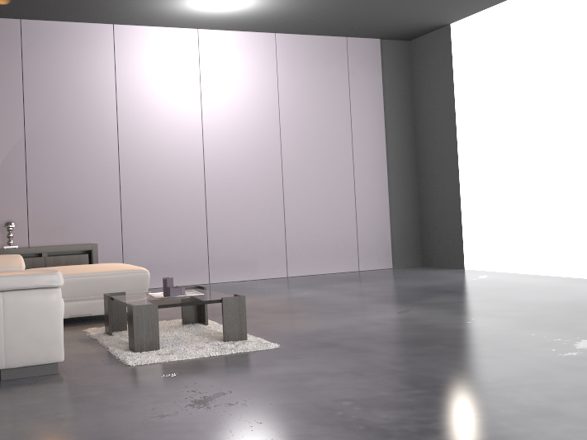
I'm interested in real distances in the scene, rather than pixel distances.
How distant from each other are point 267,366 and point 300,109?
5693mm

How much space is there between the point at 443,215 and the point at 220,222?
2844mm

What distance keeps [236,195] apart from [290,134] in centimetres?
103

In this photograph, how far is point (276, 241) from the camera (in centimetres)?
888

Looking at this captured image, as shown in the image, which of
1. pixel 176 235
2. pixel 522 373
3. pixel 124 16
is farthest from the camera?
pixel 176 235

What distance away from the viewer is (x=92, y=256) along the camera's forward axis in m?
7.56

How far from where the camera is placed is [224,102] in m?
8.62

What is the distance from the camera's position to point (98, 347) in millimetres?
4525

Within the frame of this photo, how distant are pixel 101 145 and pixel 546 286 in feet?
15.8

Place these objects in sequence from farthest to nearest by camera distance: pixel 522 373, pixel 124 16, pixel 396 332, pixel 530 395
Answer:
pixel 124 16 → pixel 396 332 → pixel 522 373 → pixel 530 395

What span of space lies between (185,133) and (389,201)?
2.87 meters

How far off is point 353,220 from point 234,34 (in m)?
2.75

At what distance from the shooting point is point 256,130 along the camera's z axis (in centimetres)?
879

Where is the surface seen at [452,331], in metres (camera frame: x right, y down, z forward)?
(0.97, 0.68, 4.59)

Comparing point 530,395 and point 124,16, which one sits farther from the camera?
point 124,16

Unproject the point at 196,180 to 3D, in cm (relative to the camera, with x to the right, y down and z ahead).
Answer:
(-113, -46, 846)

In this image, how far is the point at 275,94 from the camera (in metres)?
8.90

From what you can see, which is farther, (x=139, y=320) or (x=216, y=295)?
(x=216, y=295)

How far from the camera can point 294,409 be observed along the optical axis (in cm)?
292

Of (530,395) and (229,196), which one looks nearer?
(530,395)

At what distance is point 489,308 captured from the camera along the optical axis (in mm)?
5538

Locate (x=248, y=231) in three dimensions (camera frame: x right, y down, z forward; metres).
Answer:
(-0.54, 0.14, 8.73)

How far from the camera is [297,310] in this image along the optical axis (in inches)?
230
